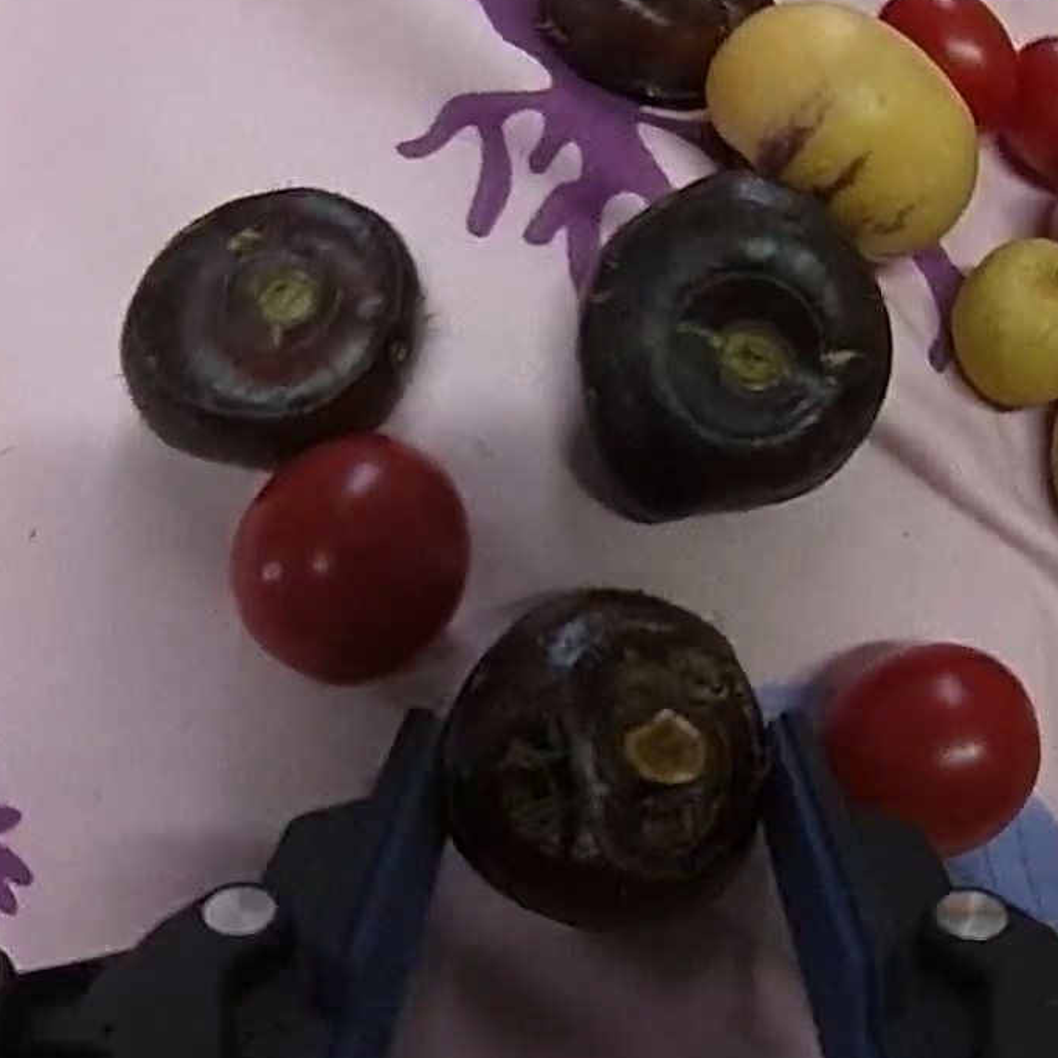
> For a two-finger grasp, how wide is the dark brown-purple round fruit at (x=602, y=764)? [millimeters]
approximately 39 millimeters
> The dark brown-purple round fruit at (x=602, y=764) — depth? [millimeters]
approximately 105 millimeters
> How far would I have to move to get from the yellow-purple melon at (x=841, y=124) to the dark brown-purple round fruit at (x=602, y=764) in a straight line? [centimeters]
approximately 9.0 centimeters
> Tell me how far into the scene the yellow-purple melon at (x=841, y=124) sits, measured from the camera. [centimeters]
approximately 12.3 centimeters
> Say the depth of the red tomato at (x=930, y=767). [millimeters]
approximately 115 millimeters
